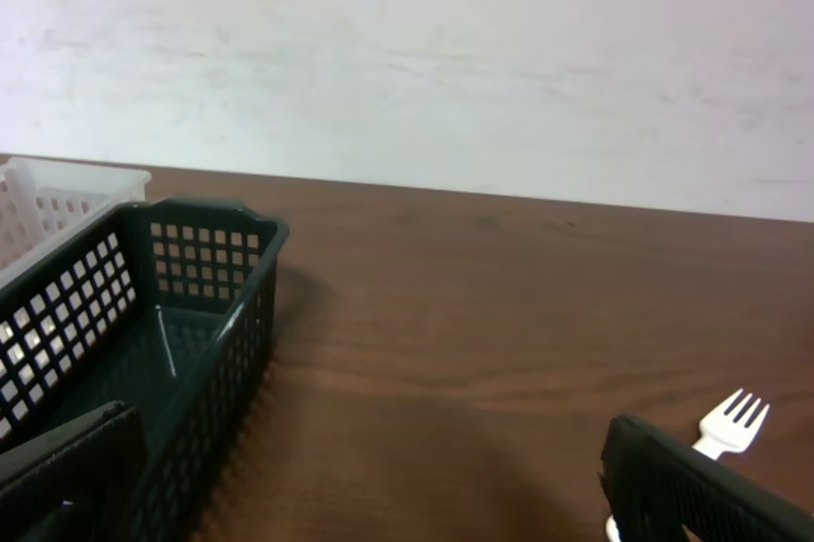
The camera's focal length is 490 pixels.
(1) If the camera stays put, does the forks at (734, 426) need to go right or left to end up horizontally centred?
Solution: left
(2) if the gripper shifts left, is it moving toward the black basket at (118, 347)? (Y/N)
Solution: Y
